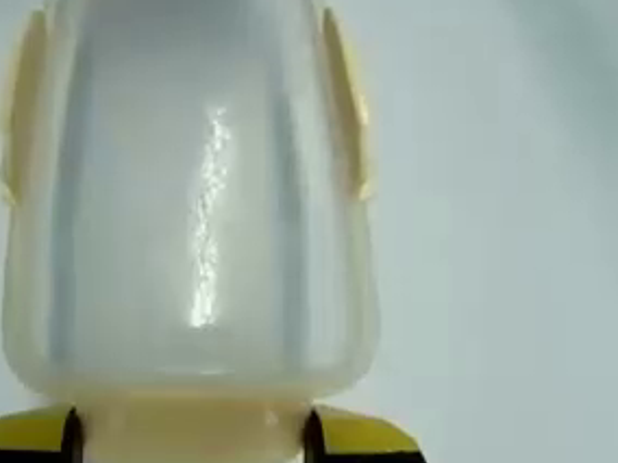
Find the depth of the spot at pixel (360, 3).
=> 27.0 cm
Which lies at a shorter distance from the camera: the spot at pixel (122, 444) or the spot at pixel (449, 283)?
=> the spot at pixel (122, 444)
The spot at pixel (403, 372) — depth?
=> 21.4 cm
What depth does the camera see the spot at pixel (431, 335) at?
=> 22.3 cm
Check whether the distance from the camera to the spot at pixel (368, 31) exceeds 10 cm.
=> yes
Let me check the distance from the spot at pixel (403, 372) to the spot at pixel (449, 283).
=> 5.2 cm
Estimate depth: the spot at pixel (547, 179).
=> 27.8 cm
